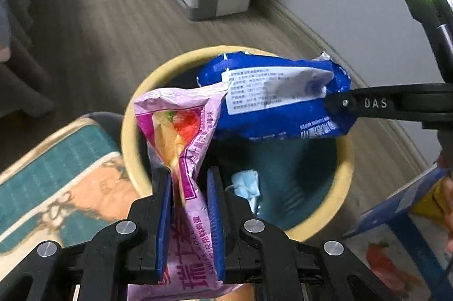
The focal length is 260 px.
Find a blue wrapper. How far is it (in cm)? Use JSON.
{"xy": [274, 98], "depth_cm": 20.2}
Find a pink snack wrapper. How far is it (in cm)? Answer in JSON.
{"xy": [178, 121], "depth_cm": 12.9}
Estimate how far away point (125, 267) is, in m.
0.064
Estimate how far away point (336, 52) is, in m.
0.653
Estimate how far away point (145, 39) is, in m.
0.762
